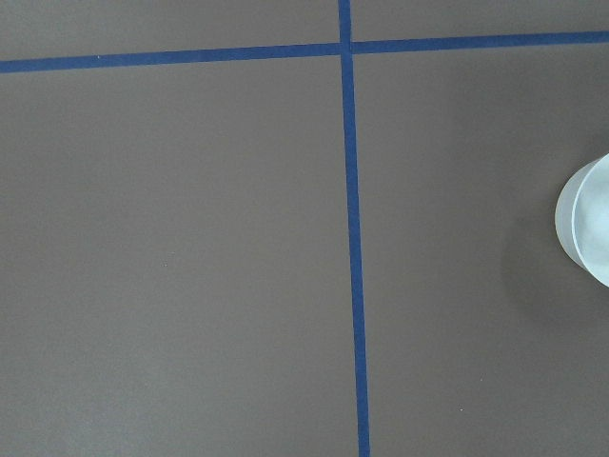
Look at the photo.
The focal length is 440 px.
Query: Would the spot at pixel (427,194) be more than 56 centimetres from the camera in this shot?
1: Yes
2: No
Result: 2
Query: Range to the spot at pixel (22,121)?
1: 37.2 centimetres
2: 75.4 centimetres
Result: 1
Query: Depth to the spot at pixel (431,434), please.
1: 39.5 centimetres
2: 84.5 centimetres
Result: 1
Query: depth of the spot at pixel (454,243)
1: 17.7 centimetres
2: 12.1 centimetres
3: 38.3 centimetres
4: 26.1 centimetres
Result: 3
